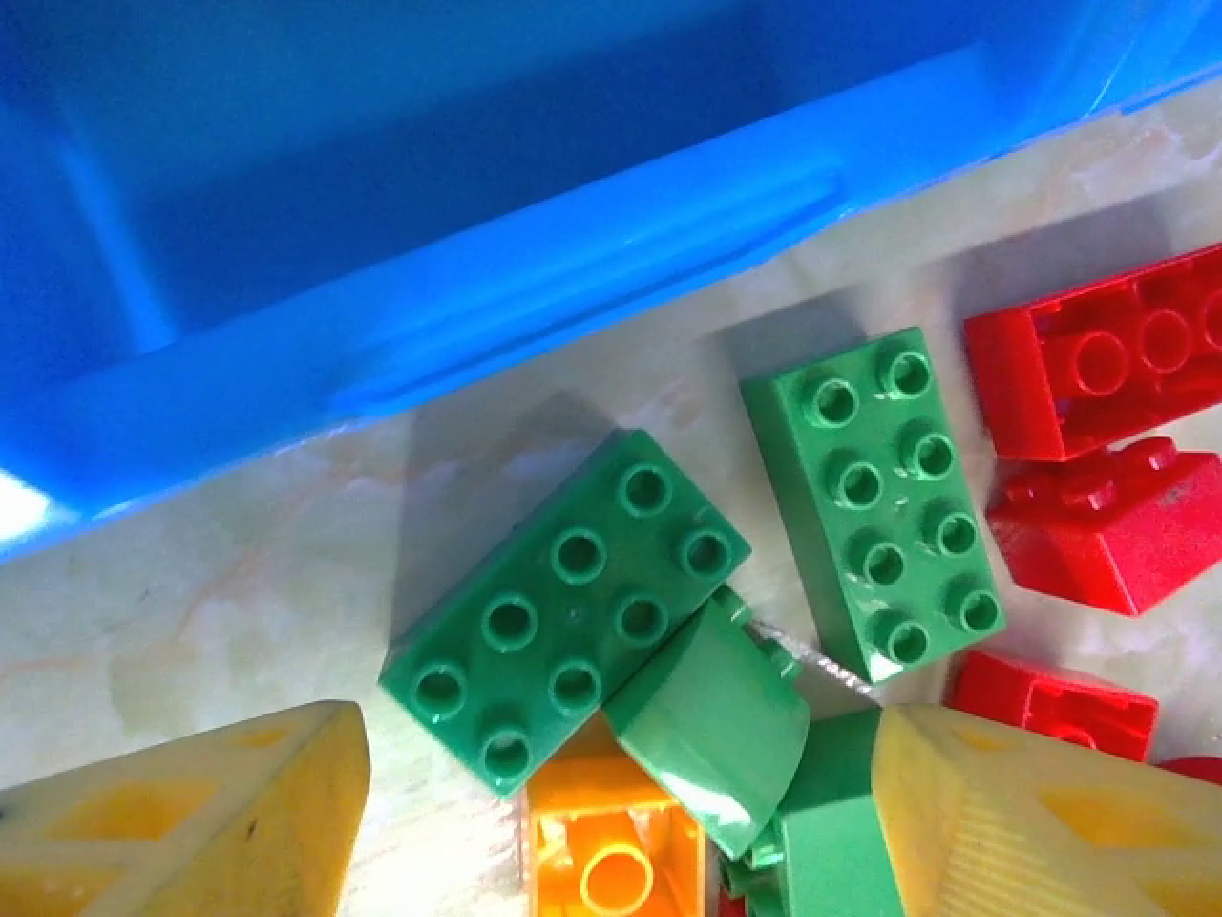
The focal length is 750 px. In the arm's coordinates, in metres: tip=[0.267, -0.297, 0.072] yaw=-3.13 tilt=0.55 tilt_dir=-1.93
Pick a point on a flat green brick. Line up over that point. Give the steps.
Flat green brick: at (573, 602)
Going straight down, the gripper lands at: (576, 630)
Offset right in the picture ≈ 0.000 m
Offset up in the picture ≈ 0.005 m
Picture right, in the arm's axes = (cos(yaw), sin(yaw)) = (cos(-3.13), sin(-3.13)) = (-1.000, -0.012)
Picture up, in the arm's axes = (-sin(yaw), cos(yaw)) = (0.012, -1.000)
Move = offset right × picture right + offset up × picture up = 0.000 × (-1.000, -0.012) + 0.005 × (0.012, -1.000) = (0.000, -0.005) m
Goal = tip + move = (0.267, -0.297) + (0.000, -0.005) = (0.267, -0.302) m
Distance to move = √(0.000² + (-0.005)²) = 0.005 m
Lined up to begin with (within 0.02 m)? 0.005 < 0.02, so yes
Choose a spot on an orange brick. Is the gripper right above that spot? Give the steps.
Orange brick: at (611, 860)
Going straight down, the gripper lands at: (576, 630)
Offset right in the picture ≈ 0.008 m
Offset up in the picture ≈ -0.043 m
Picture right, in the arm's axes = (cos(yaw), sin(yaw)) = (cos(-3.13), sin(-3.13)) = (-1.000, -0.012)
Picture up, in the arm's axes = (-sin(yaw), cos(yaw)) = (0.012, -1.000)
Move = offset right × picture right + offset up × picture up = 0.008 × (-1.000, -0.012) + (-0.043) × (0.012, -1.000) = (-0.009, 0.043) m
Goal = tip + move = (0.267, -0.297) + (-0.009, 0.043) = (0.258, -0.254) m
Distance to move = √((-0.009)² + 0.043²) = 0.044 m
Lined up (within 0.02 m)? 0.044 ≥ 0.02, so no
